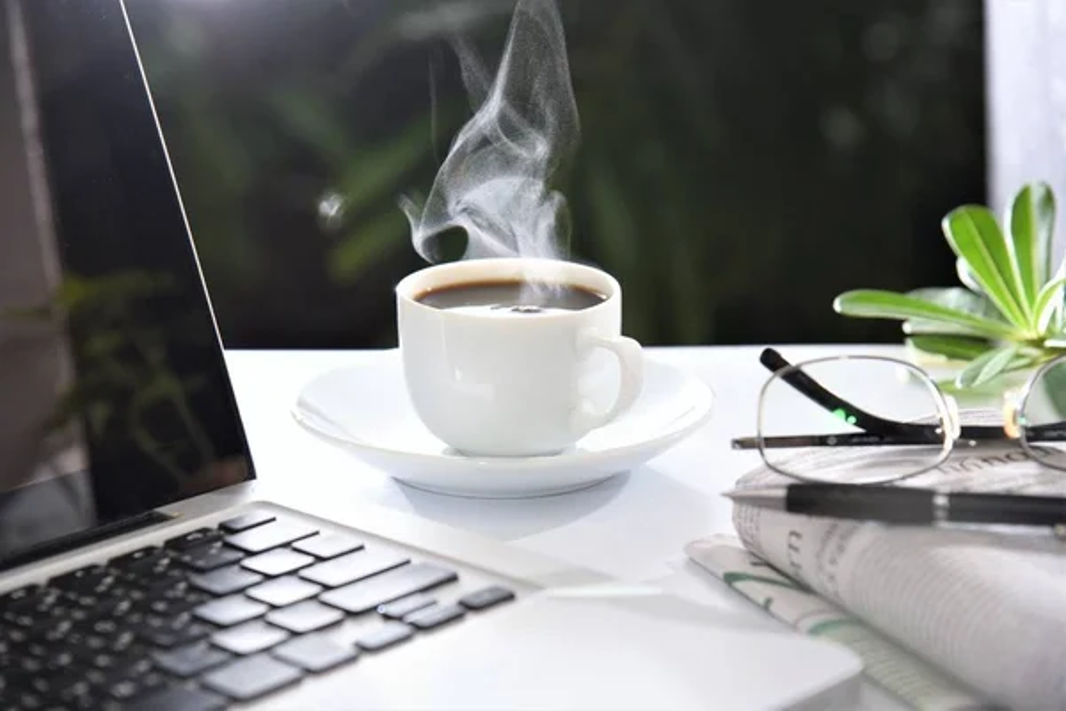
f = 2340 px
Q1. Check the length of the white saucer seen at (443, 470). Spell it out.
A1. Five inches.

Q2. please estimate depth for the glasses lens seen at (853, 422)
Spell it out.
A2. Twenty-nine inches.

Q3. how wide is the white coffee cup seen at (514, 359), more than 1 inch?
A3. Yes.

Q4. The glasses lens seen at (853, 422) is how far from the keyboard key seen at (388, 587)? Spell it out.
A4. Seven inches.

Q5. how long is the thing, the glasses lens seen at (853, 422)
Spell it out.
A5. Two inches.

Q6. How far off is the white coffee cup seen at (514, 359) from whoever took this picture? Spell it out.
A6. Twenty-nine inches.

